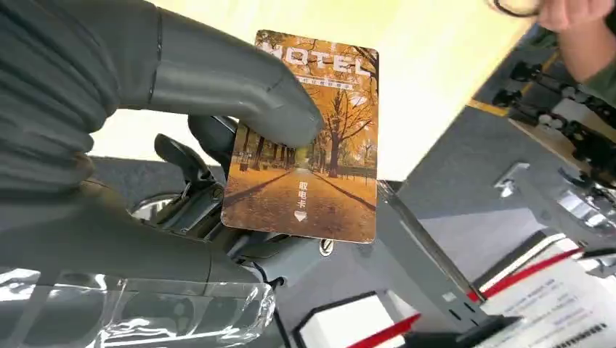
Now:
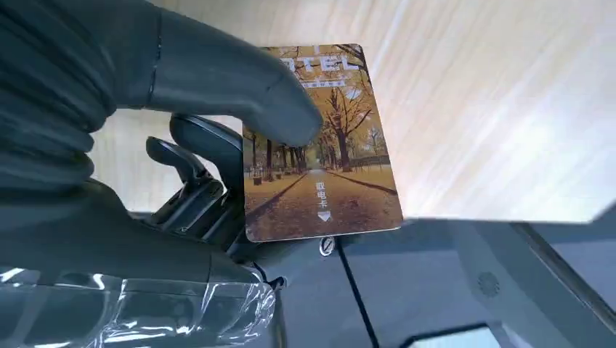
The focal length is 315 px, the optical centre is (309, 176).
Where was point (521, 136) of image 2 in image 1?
hidden
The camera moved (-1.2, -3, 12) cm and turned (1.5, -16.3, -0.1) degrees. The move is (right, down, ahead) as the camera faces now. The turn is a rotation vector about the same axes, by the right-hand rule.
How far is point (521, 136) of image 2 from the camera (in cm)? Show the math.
Same point in image 1: hidden, so can't triangulate
Depth by eye ~ 25.5 cm
